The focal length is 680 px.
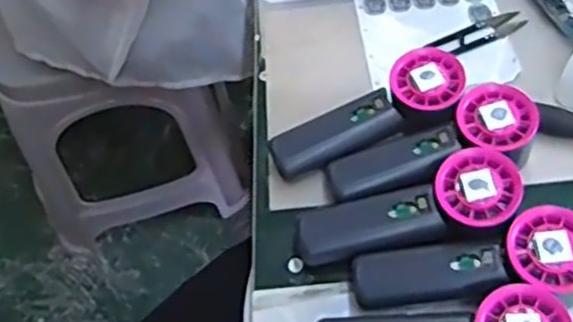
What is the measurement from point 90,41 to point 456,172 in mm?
522

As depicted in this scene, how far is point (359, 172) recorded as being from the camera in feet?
1.645

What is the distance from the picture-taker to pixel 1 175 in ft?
4.695

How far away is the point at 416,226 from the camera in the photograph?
0.470 metres

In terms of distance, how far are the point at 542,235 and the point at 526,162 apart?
94mm

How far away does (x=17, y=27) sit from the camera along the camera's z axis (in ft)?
2.894

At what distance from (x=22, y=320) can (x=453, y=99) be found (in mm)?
1023

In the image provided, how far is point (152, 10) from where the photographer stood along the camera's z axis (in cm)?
80.8

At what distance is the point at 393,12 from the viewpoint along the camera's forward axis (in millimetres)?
611

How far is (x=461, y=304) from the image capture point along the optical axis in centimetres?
43.9

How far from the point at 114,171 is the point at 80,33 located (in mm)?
635

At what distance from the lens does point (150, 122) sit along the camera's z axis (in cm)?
147.1

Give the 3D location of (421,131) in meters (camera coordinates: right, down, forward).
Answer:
(0.101, -0.023, 0.503)

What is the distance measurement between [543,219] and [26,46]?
70.6cm

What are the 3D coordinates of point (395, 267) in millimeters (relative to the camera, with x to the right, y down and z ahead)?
(74, 70, 462)

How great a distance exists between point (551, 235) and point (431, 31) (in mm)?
232

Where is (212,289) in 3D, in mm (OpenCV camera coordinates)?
(-58, 103, 583)

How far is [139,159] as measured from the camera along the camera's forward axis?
1435 mm
